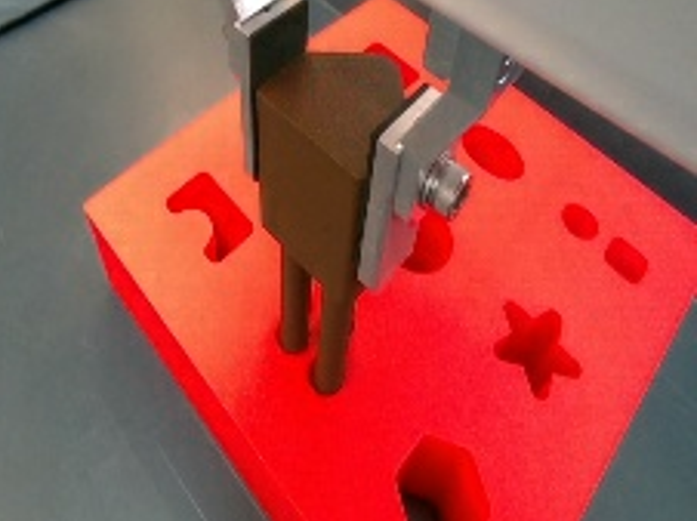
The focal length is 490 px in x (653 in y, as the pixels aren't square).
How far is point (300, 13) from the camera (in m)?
0.134
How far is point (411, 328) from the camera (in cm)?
21.4
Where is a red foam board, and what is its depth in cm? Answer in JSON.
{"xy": [494, 383], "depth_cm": 20.3}
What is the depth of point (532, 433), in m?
0.194
